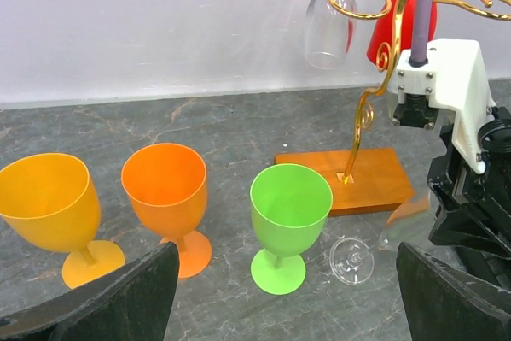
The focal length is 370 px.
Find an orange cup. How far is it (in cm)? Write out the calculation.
Pixel: (165, 168)
Opposite edges: (143, 223), (206, 194)
Span in the image = √((206 − 143)² + (223 − 194)²) = 69 px
Physical span ≈ 7.1 cm
Distance from the camera = focal length × physical span ÷ span in the image = 370 × 7.1 ÷ 69 = 38.1 cm
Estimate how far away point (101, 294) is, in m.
0.092
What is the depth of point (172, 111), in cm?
66.6
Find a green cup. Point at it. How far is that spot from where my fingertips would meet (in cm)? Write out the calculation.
Where the fingertips would meet: at (290, 252), depth ≈ 14.9 cm
Green cup: at (290, 192), depth ≈ 41.9 cm
Ahead = object depth − fingertip depth = 41.9 − 14.9 = 27.0 cm
Right of the fingertips ≈ -0.3 cm
Down from the fingertips ≈ -3.4 cm
Total distance = √(ahead² + right² + down²) = √(27.0² + (-0.3)² + (-3.4)²) = 27.2 cm
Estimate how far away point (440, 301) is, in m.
0.106
